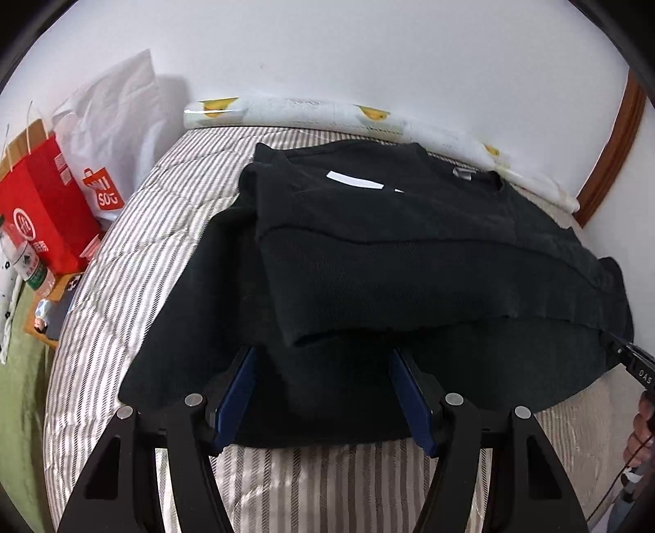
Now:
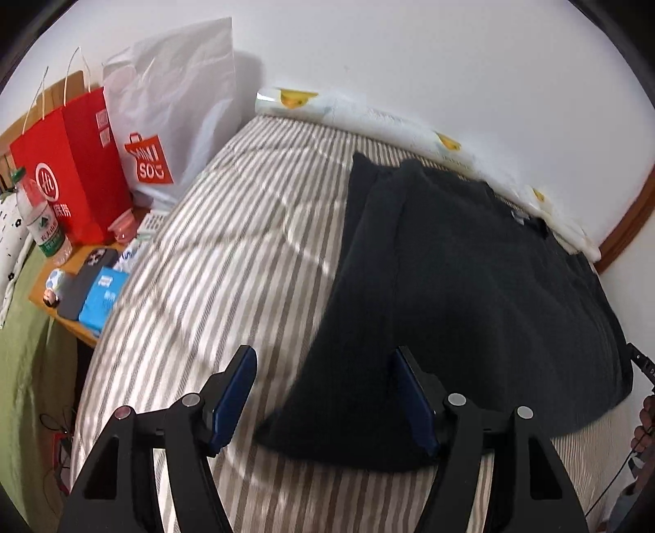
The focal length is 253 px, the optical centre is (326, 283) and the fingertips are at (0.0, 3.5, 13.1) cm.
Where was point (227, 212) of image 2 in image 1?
[150, 222]
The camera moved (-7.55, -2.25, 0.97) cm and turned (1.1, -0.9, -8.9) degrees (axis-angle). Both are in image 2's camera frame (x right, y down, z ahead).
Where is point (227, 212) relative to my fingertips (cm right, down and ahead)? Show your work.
Match in image 1: (150, 222)
Lens distortion: too large to triangulate
Estimated depth ≈ 19.1 cm
Right of the camera ≈ -8.1 cm
Down from the camera ≈ -5.8 cm
From the fingertips = (right, down, depth) - fingertips = (-8.1, -5.8, 19.1) - (0.0, 3.5, 13.1) = (-8.1, -9.3, 6.0) cm
Is that point where the fingertips would close? no
